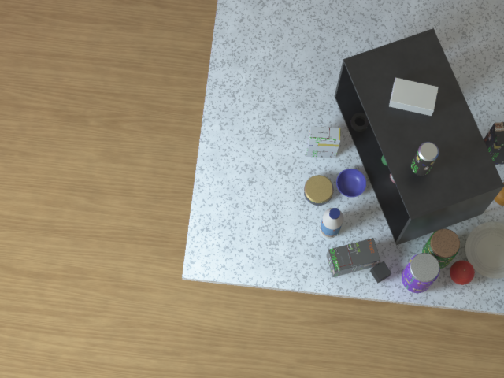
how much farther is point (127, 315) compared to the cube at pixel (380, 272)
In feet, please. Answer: 2.5
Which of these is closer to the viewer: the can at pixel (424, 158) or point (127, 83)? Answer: can at pixel (424, 158)
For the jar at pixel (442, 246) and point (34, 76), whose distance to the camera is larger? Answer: point (34, 76)
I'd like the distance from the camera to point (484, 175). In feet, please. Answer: 10.4
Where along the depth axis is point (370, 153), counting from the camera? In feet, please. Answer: 11.4
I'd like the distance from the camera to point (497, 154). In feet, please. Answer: 11.1
